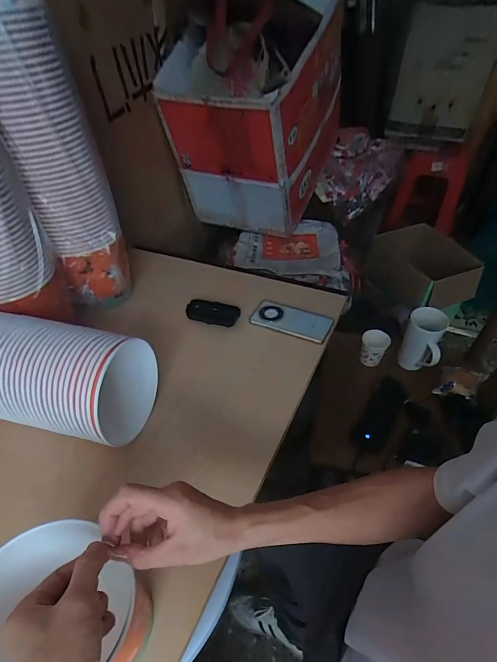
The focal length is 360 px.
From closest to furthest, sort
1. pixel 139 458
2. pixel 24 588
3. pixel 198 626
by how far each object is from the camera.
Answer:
pixel 24 588
pixel 198 626
pixel 139 458

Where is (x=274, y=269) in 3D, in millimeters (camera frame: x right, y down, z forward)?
(91, -161, 1242)

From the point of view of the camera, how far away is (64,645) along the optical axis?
20.1 cm

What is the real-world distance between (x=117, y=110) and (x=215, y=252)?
46.0 centimetres

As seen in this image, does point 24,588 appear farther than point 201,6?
No

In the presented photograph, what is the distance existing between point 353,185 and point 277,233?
40.4cm

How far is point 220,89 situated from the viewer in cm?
107.3

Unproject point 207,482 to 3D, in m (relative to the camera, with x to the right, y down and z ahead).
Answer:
(-0.061, 0.244, 0.517)

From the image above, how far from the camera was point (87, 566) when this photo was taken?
10.26 inches

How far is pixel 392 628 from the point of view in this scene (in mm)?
266

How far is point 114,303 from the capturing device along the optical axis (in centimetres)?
83.3

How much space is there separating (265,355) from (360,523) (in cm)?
41.5

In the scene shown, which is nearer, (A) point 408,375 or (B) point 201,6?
(A) point 408,375

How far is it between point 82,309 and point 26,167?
239 mm

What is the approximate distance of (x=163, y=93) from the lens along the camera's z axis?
113.4cm

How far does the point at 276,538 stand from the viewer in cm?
33.3

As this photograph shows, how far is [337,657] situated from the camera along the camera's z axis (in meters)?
0.36

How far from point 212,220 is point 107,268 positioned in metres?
0.68

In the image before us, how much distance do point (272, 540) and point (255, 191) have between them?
108.0 cm

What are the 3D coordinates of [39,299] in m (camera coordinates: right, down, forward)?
(-0.360, -0.033, 0.676)

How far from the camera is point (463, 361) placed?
965 mm

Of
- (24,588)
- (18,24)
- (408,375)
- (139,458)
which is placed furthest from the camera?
(408,375)

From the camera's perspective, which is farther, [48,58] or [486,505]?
[48,58]
